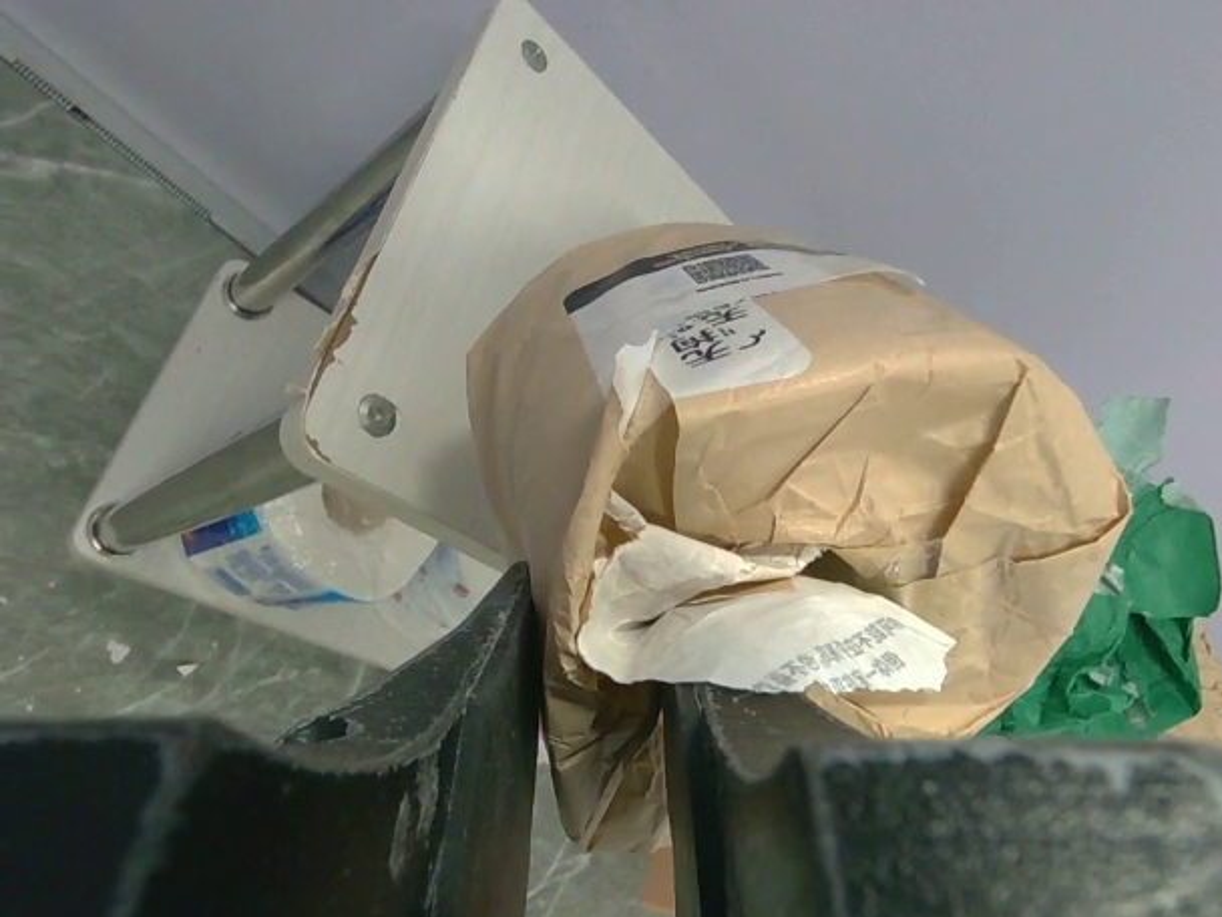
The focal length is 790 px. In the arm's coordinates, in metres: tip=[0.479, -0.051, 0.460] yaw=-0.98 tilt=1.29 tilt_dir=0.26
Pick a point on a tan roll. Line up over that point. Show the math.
Tan roll: pixel (845, 445)
Going straight down, the gripper lands at: (647, 587)
Gap right in the picture ≈ -0.015 m (measured in the arm's xy plane; from this camera angle, the point appears right of the landing spot)
Gap up in the picture ≈ 0.013 m
Picture right, in the arm's axes = (cos(yaw), sin(yaw)) = (cos(-0.98), sin(-0.98)) = (0.557, -0.830)
Picture up, in the arm's axes = (-sin(yaw), cos(yaw)) = (0.830, 0.557)
Move = gap right × picture right + gap up × picture up = -0.015 × (0.557, -0.830) + 0.013 × (0.830, 0.557) = (0.002, 0.020) m
Goal = tip + move = (0.479, -0.051) + (0.002, 0.020) = (0.481, -0.031) m
Length of the move = √(0.002² + 0.020²) = 0.02010 m
Lined up before the move (within 0.02 m)? 0.02010 ≥ 0.02, so no
